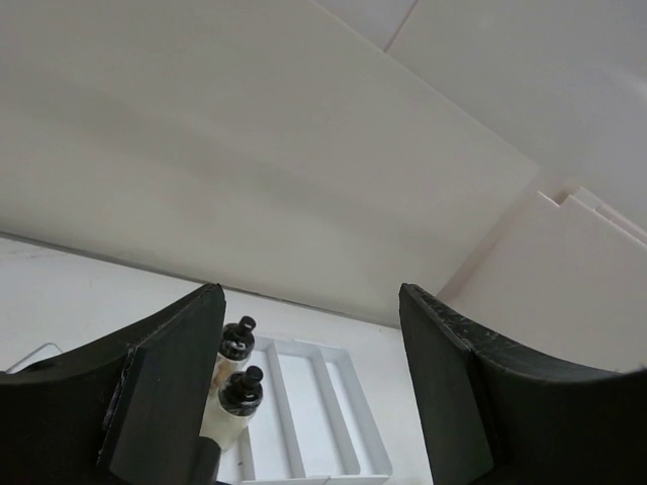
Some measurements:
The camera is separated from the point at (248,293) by 0.890 meters.
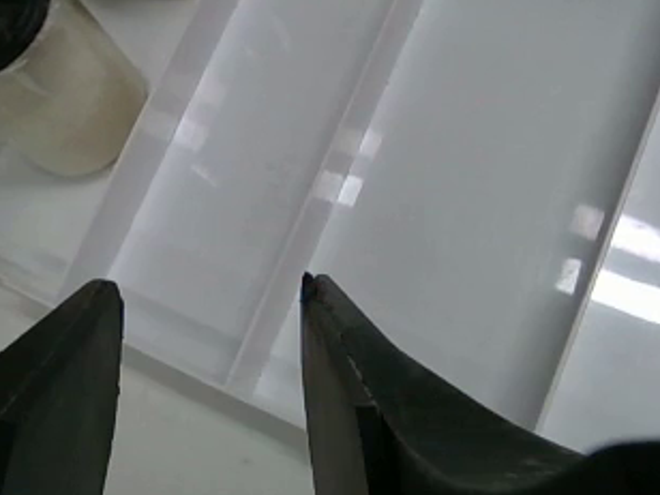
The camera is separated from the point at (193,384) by 0.338 meters.
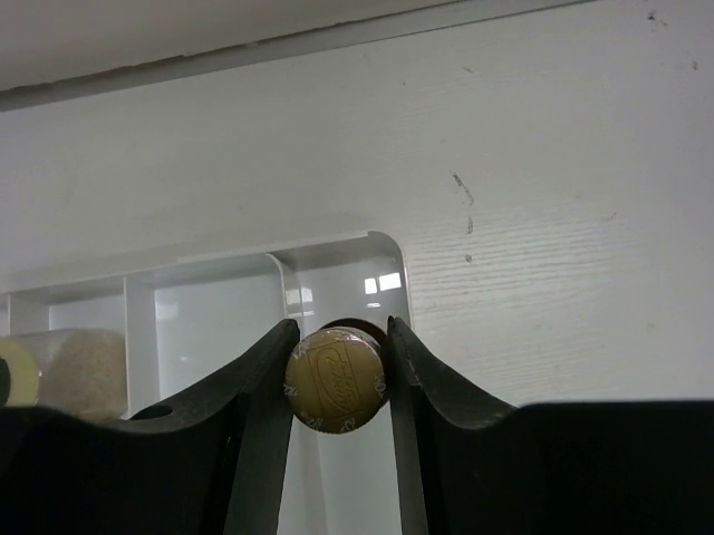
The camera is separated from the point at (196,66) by 0.340 meters.
